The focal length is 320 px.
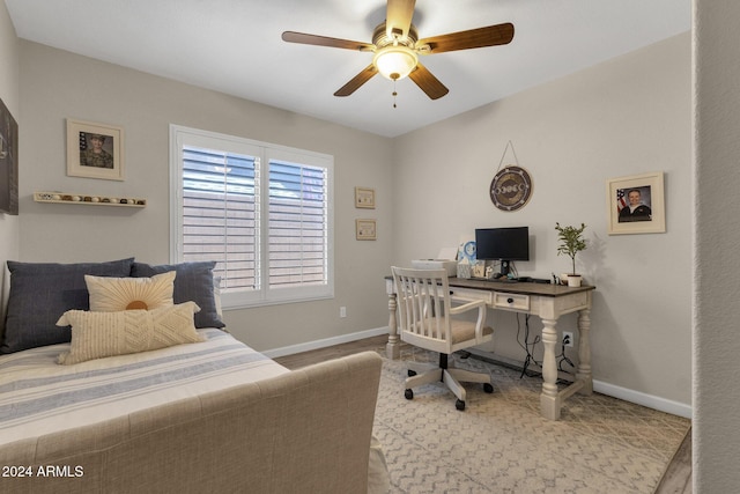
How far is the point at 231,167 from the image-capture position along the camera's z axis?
10.1ft

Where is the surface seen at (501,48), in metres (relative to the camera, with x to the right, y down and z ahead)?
(0.96, -1.46, 2.37)

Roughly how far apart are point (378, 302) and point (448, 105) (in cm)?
245

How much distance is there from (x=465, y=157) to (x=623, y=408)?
8.44 feet

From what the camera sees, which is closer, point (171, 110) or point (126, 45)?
point (126, 45)

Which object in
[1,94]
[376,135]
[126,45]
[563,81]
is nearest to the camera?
[1,94]

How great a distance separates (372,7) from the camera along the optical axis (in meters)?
1.95

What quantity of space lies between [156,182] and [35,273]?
116 centimetres

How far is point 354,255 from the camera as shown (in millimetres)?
4000

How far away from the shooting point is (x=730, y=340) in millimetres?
529

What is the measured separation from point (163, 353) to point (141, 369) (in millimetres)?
194

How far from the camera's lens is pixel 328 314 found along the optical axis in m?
3.75

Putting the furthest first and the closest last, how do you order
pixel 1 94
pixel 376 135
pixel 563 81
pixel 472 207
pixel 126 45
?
pixel 376 135 → pixel 472 207 → pixel 563 81 → pixel 126 45 → pixel 1 94

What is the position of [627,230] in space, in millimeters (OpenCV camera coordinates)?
(1932, -122, 2432)

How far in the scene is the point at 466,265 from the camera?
326cm

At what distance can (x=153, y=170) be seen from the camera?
2.71m

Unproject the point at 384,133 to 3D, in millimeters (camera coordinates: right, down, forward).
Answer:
(189, -1482, 4234)

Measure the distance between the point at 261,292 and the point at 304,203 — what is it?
3.46 feet

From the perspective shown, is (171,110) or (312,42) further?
(171,110)

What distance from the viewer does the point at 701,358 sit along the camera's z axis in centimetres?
55

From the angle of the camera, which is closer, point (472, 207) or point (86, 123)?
point (86, 123)

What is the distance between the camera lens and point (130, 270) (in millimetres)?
2092

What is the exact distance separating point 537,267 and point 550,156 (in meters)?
1.00
